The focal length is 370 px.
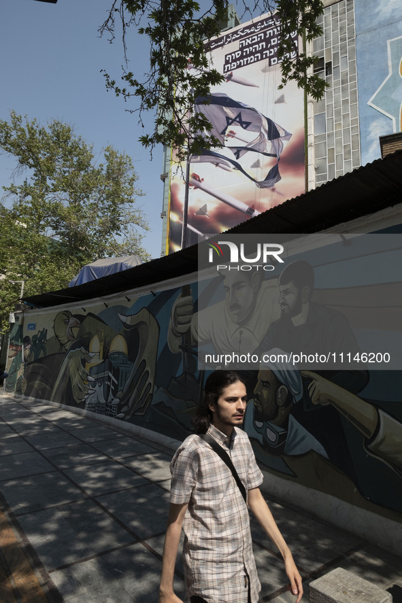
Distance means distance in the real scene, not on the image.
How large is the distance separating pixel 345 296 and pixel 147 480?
4.20 meters

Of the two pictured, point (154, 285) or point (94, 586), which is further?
point (154, 285)

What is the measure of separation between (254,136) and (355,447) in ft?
84.6

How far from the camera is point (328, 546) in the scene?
4.05m

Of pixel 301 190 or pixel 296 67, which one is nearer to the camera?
pixel 296 67

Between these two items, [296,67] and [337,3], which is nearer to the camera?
[296,67]

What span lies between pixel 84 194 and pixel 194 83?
24009 millimetres

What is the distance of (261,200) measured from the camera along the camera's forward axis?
82.4ft

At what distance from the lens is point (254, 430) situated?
596 centimetres

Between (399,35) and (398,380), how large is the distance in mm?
26007

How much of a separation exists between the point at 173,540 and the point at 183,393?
5.93m

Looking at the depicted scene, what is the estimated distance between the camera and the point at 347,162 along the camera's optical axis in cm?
2348

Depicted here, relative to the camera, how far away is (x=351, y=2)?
952 inches

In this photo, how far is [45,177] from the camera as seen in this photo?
26.8 metres

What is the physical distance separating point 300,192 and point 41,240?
54.8 feet

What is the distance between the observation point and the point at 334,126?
24.1 metres

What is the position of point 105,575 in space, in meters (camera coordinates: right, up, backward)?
(-0.92, -2.65, -3.60)

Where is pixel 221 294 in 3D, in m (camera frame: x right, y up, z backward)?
(0.39, 0.13, -7.13)

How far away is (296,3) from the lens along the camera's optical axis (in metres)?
5.14

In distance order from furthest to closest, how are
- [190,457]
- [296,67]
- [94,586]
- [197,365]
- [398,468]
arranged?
[197,365] → [296,67] → [398,468] → [94,586] → [190,457]

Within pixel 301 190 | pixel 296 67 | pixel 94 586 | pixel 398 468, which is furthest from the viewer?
pixel 301 190

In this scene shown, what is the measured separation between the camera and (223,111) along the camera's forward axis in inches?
1085

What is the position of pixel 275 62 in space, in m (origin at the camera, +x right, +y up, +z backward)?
(5.26, 16.79, -26.19)
